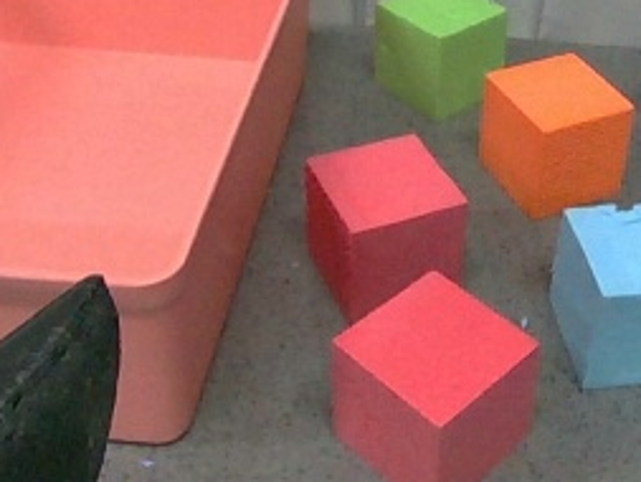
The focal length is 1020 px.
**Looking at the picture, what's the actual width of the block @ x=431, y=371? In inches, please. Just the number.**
3.2

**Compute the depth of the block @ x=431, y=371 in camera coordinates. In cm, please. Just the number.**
38.9

